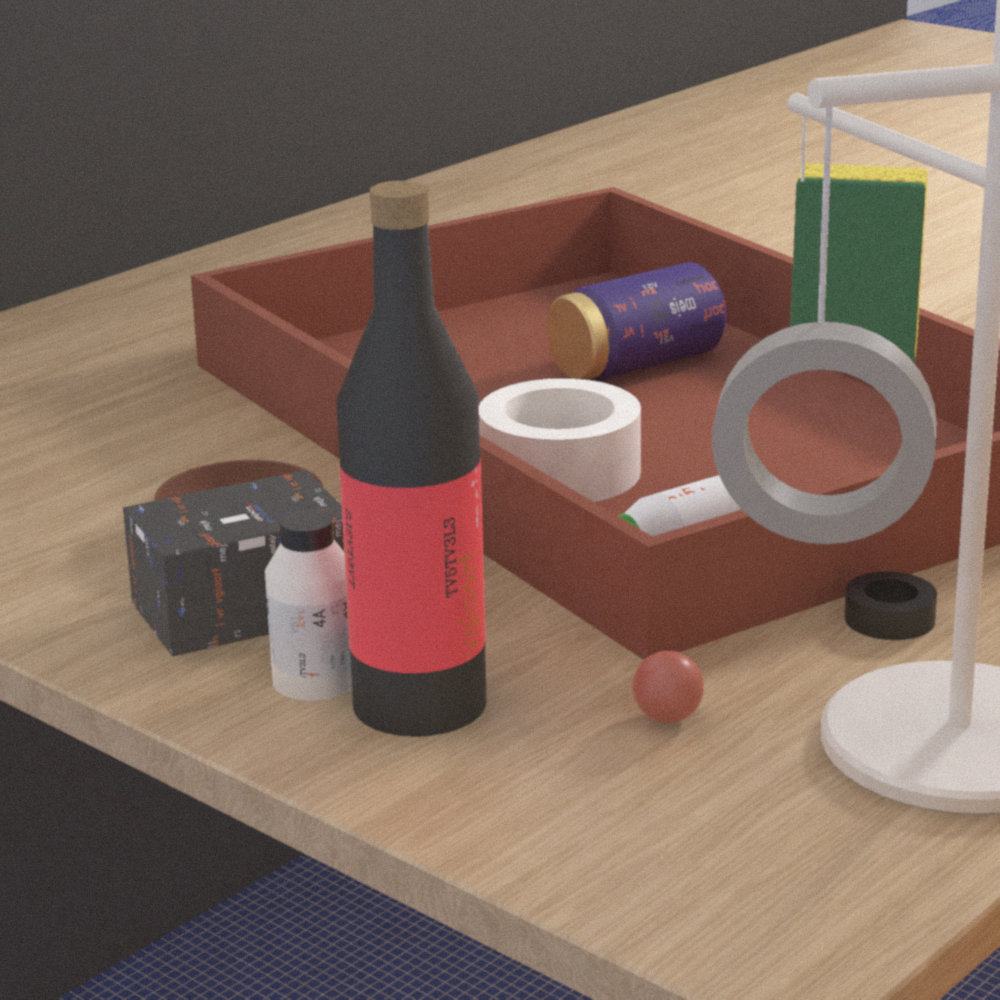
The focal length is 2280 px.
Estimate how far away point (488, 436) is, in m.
1.540
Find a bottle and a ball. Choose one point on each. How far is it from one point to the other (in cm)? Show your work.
Bottle: at (411, 494), depth ≈ 119.8 cm
Ball: at (668, 687), depth ≈ 124.3 cm
Offset in the image plane ≈ 17.4 cm
Depth offset = 124.3 - 119.8 = 4.5 cm
Distance = sqrt(offset in the image plane^2 + depth offset^2) = sqrt(17.4^2 + 4.5^2) = 18.0 cm
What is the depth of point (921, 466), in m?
1.092
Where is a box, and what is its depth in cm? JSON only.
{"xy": [214, 557], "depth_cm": 133.7}
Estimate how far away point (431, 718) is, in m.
1.254
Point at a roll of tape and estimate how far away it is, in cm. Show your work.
Position in the image: (824, 510)
Edges: (712, 433), (935, 433)
Span in pixels = 935 - 712 = 223 px
Real span ≈ 10.6 cm
Distance from the camera = focal length * real span / span in pixels = 2280 * 10.6 / 223 = 108.4 cm
